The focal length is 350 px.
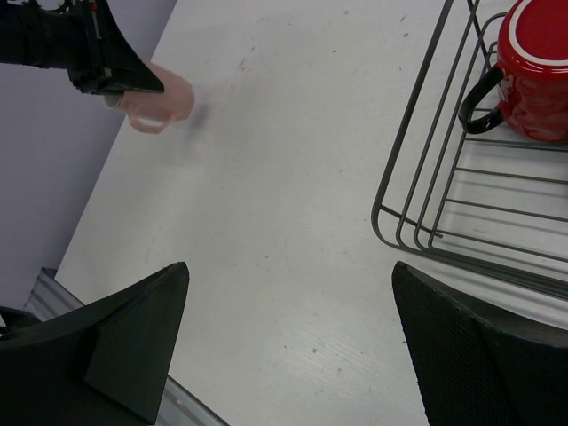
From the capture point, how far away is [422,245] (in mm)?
329

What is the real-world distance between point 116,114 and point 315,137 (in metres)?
0.53

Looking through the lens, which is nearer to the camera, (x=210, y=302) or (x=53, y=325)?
(x=53, y=325)

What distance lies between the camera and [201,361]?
43.0cm

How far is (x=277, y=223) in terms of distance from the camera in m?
0.43

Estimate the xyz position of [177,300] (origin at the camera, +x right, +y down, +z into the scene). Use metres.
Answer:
(-0.044, 0.032, 0.136)

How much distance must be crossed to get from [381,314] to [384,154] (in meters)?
0.17

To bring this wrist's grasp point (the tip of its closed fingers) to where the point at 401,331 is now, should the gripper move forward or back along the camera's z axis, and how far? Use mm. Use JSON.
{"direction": "forward", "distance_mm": 167}

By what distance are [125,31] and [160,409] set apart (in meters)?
0.72

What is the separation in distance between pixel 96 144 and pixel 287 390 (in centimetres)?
65.2

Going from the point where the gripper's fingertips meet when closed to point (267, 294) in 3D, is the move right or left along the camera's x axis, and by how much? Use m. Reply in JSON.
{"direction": "left", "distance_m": 0.026}

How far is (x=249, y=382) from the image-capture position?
1.260ft

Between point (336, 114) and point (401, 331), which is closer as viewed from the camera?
point (401, 331)

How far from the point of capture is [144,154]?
2.100ft

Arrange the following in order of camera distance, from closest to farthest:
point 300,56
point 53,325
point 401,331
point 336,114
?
point 53,325, point 401,331, point 336,114, point 300,56

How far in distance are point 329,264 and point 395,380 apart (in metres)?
0.13

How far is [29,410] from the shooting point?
0.06 meters

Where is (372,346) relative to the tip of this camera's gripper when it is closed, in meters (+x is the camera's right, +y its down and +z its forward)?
(0.078, 0.102, 0.177)

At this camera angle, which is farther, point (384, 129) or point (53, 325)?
point (384, 129)

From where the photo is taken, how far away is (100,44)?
0.39 metres

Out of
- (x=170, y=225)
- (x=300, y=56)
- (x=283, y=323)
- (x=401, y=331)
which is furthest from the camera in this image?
(x=170, y=225)

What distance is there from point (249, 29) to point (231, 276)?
41.3cm

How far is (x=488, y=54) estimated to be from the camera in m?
0.33

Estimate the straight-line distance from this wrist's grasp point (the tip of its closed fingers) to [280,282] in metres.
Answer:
0.26

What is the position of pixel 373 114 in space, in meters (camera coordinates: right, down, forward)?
(0.094, -0.120, 0.401)

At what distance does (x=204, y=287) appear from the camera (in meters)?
0.46

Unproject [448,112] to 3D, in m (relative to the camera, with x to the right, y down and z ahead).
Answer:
(0.161, -0.108, 0.353)
